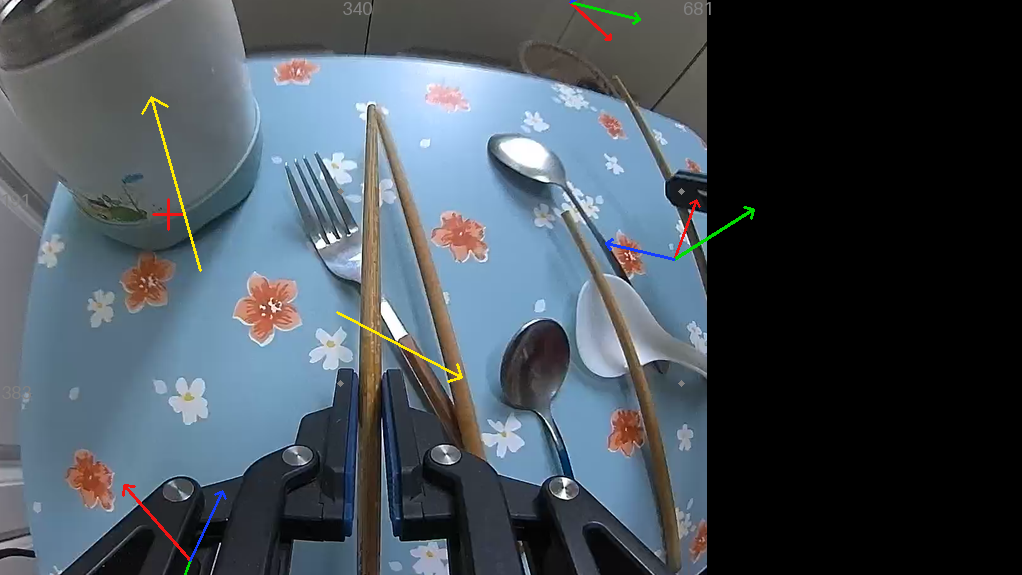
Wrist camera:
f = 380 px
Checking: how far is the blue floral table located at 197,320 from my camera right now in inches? 6.4
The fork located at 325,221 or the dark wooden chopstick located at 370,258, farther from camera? fork
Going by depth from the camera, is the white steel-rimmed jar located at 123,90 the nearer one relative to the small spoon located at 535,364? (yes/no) yes
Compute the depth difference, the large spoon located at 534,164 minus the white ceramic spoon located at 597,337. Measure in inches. 1.2
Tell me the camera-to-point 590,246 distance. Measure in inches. 7.6
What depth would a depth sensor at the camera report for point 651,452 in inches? 5.8
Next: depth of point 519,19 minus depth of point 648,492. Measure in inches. 19.8
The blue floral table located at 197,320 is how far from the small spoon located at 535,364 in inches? 5.9
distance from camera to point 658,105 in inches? 32.1
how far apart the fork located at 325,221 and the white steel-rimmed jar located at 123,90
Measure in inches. 4.3
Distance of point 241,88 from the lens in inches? 5.6
